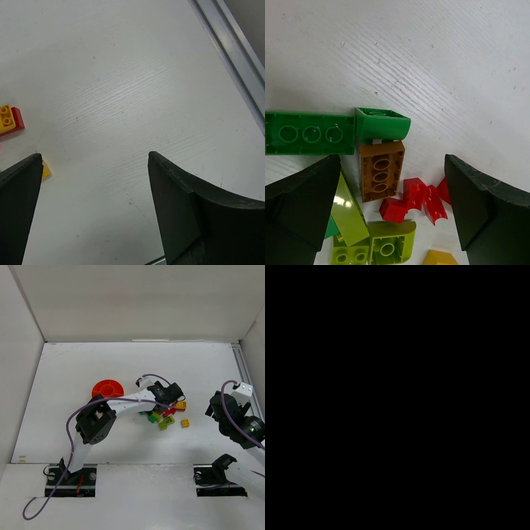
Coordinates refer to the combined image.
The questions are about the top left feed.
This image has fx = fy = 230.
TCP to the metal rail at (235, 50) along tool axis = 245 millimeters
the metal rail at (235, 50) left/right of gripper = Right
